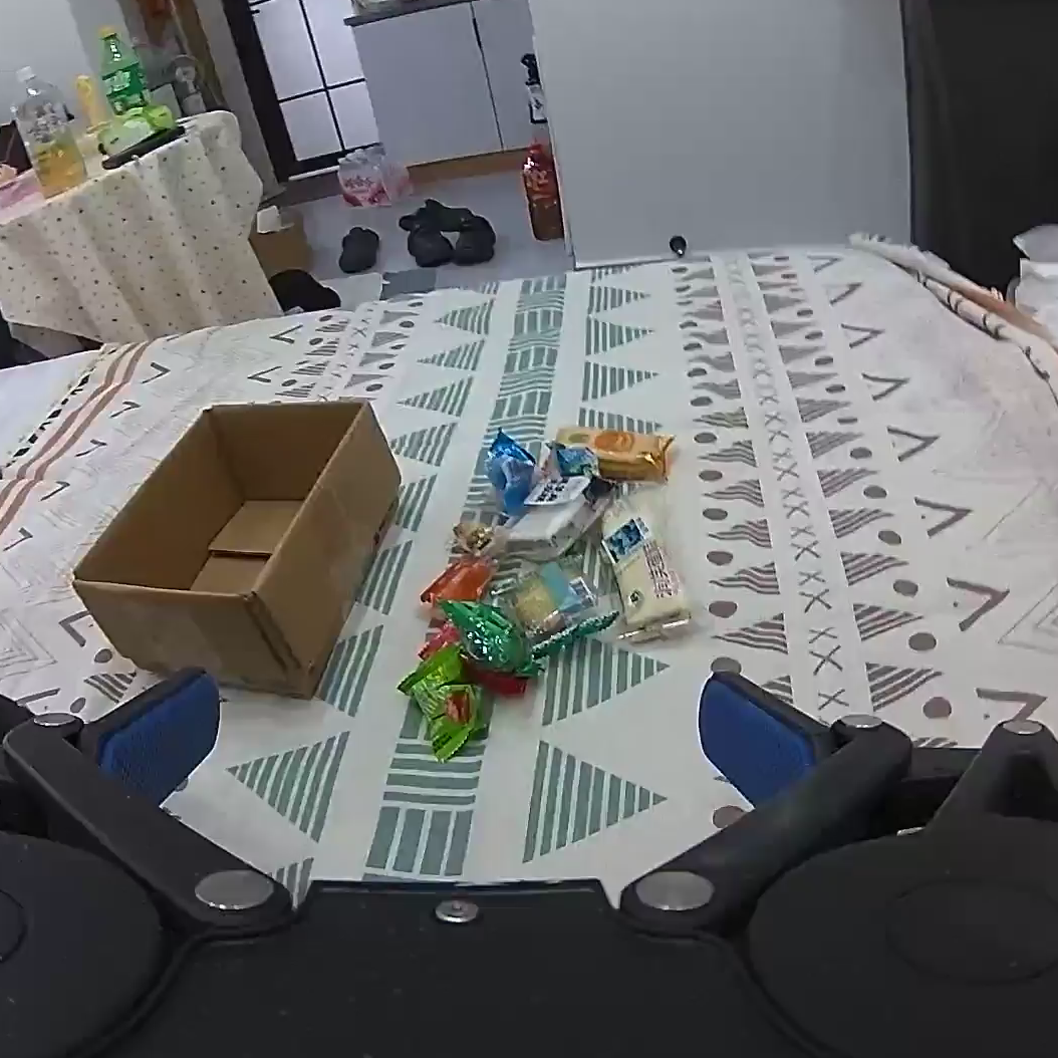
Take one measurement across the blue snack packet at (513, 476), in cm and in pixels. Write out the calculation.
Actual size ≈ 4.9 cm
Edges: (496, 438), (525, 500)
Size in pixels = sqrt((525 - 496)^2 + (500 - 438)^2) = 68 px
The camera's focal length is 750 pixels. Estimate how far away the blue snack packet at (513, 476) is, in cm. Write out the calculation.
Distance from the camera = focal length * actual size / size in pixels = 750 * 4.9 / 68 = 54.0 cm
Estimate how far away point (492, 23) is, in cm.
237.6
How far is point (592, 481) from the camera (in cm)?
49.0
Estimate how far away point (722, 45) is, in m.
1.373
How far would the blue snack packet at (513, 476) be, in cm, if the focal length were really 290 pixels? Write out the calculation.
Distance from the camera = focal length * actual size / size in pixels = 290 * 4.9 / 68 = 20.9 cm
